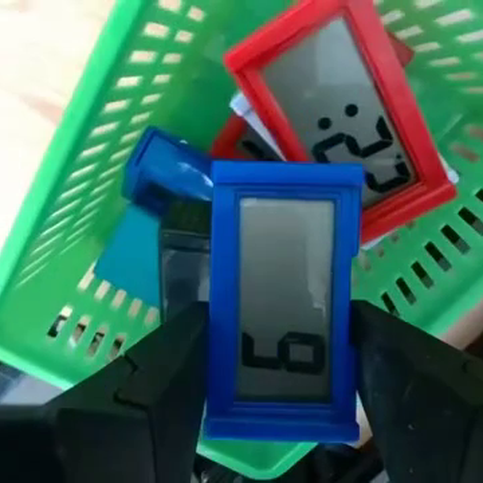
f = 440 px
Viewing this photo on a small screen that starts at the top and scrolls down, which of the blue-framed timer at <285, 203> or the red-framed timer at <315, 66> comes into view last?
=> the blue-framed timer
Stretching a string straight from the camera to each, which of the blue block at <128, 263> or the red-framed timer at <315, 66> needs less string?
=> the red-framed timer
In a right-to-left scan of the image, is the blue block at <128, 263> met after or before the midpoint?
=> after
Nudge the blue block at <128, 263> a little rightward in the picture: are the blue-framed timer at <285, 203> and the blue block at <128, 263> then further apart or closer together?
=> closer together
If both were identical tools, which would look larger to this wrist camera, the red-framed timer at <315, 66> or the blue block at <128, 263>?
=> the red-framed timer
